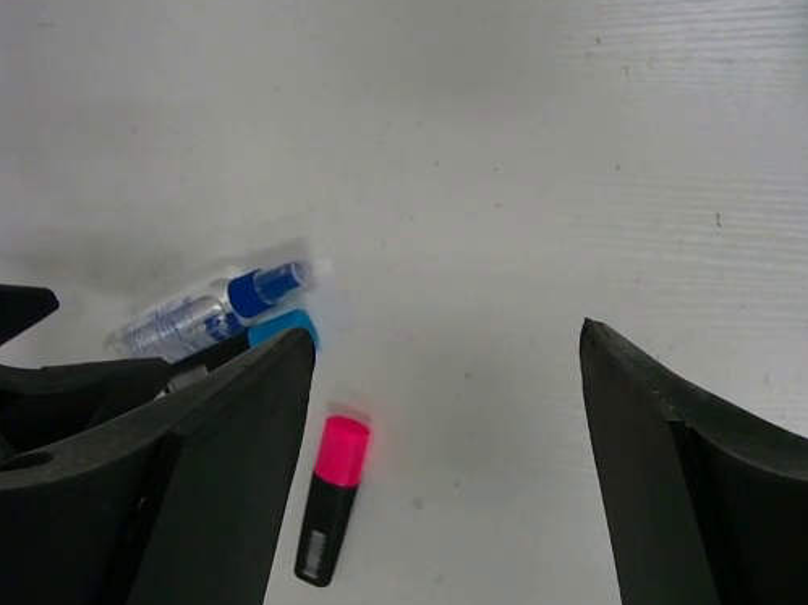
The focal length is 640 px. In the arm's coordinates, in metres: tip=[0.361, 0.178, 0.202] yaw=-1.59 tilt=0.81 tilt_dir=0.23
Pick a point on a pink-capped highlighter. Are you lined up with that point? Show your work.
Pink-capped highlighter: at (344, 437)
Where the gripper would land if it went straight down: (548, 261)
Offset right in the image ≈ -0.109 m
Offset up in the image ≈ -0.096 m
Image right, in the arm's axes = (cos(yaw), sin(yaw)) = (cos(-1.59), sin(-1.59)) = (-0.019, -1.000)
Image up, in the arm's axes = (-sin(yaw), cos(yaw)) = (1.000, -0.019)
Move = offset right * image right + offset up * image up = -0.109 * (-0.019, -1.000) + (-0.096) * (1.000, -0.019) = (-0.094, 0.111) m
Target = tip + move = (0.361, 0.178) + (-0.094, 0.111) = (0.267, 0.289) m
Distance to move = sqrt((-0.094)^2 + 0.111^2) = 0.145 m
Lined up (within 0.02 m)? 0.145 >= 0.02, so no
